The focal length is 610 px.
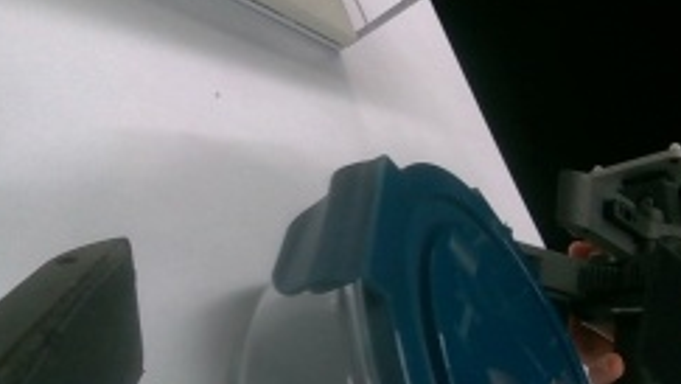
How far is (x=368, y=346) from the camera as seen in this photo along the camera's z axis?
0.127 meters

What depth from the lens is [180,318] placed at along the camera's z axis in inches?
6.66

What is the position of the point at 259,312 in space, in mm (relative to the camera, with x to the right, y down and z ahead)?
(-26, 38, 190)

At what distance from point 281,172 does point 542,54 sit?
1093 millimetres

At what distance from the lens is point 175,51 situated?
0.743 feet

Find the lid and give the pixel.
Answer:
[494, 357]

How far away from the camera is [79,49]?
0.186 meters

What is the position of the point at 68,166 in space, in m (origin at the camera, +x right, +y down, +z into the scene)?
(-0.072, -0.007, 0.161)

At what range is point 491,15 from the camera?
127.5 cm

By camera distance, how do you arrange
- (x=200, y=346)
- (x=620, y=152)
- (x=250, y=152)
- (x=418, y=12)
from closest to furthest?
(x=200, y=346) < (x=250, y=152) < (x=418, y=12) < (x=620, y=152)

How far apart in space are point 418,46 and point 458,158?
0.114m

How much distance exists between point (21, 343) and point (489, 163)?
19.86 inches

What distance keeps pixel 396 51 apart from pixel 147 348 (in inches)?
13.71

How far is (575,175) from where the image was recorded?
0.241 metres

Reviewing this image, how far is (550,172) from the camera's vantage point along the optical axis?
1209mm

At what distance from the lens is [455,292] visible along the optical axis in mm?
161

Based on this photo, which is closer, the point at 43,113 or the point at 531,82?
the point at 43,113

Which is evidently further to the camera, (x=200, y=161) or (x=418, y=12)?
(x=418, y=12)
